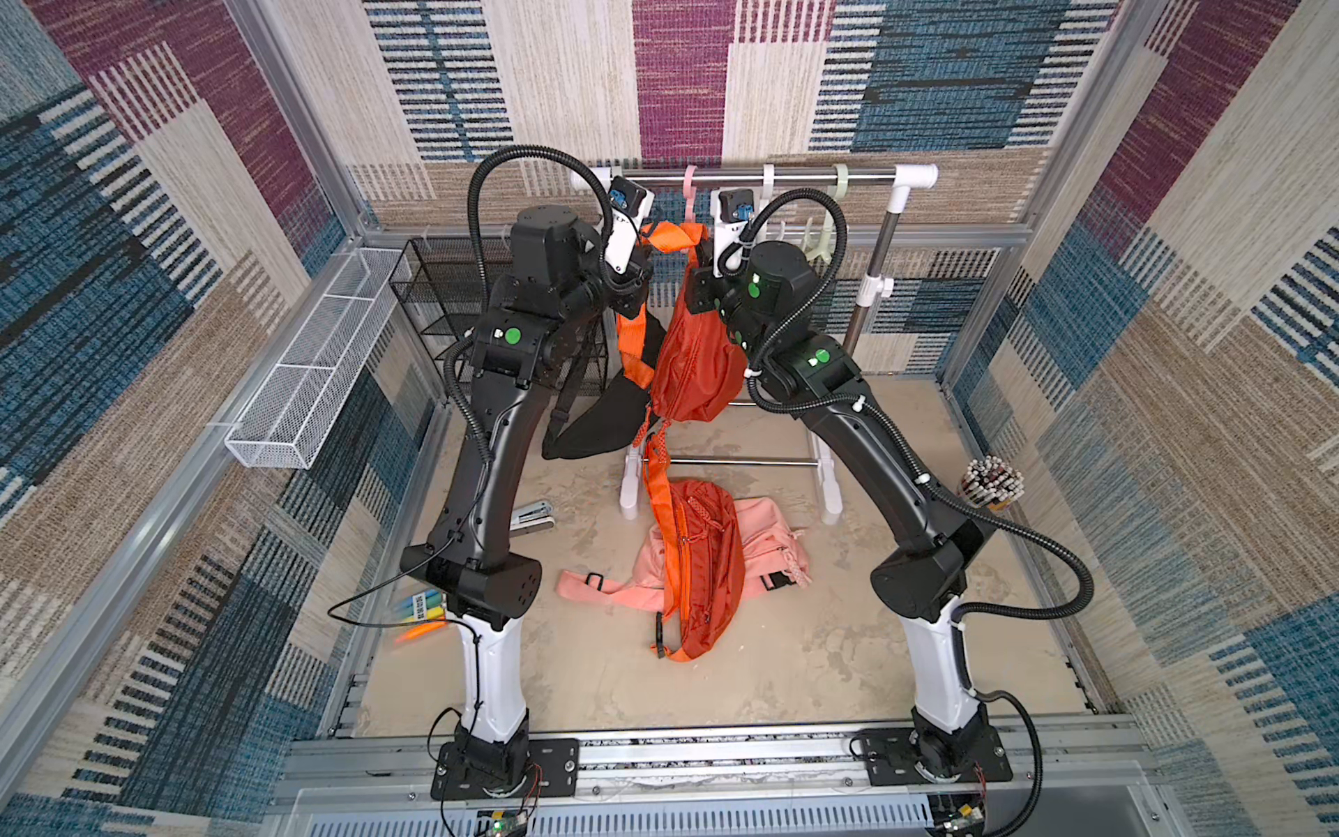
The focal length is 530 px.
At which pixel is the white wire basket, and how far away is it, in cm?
(366, 292), 90.7 cm
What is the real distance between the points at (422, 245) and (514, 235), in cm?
57.9
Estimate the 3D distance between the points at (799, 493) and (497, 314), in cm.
71.4
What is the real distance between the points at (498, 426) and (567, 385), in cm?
40.9
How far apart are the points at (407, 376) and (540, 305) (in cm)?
75.8
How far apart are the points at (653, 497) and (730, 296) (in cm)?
45.7
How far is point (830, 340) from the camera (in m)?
0.557
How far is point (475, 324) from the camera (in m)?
0.511
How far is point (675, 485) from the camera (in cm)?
97.8
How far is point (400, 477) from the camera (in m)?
1.094
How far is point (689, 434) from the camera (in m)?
1.146
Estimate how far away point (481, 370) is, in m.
0.491
